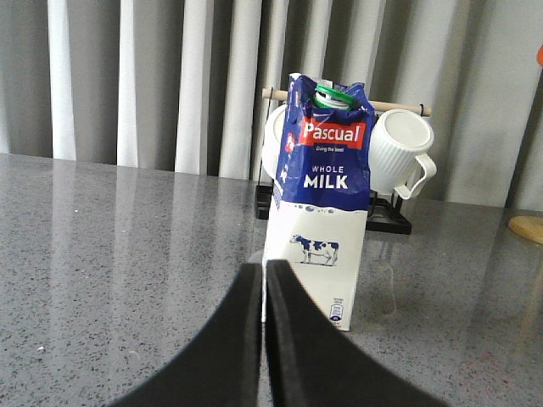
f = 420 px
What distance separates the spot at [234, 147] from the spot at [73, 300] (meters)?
0.450m.

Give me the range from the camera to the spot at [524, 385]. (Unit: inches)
12.2in.

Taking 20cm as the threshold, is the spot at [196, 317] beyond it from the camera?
Yep.

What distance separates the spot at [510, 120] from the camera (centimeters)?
75.1cm.

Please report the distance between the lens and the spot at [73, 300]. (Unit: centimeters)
34.5cm.

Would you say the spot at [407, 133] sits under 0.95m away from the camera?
Yep.

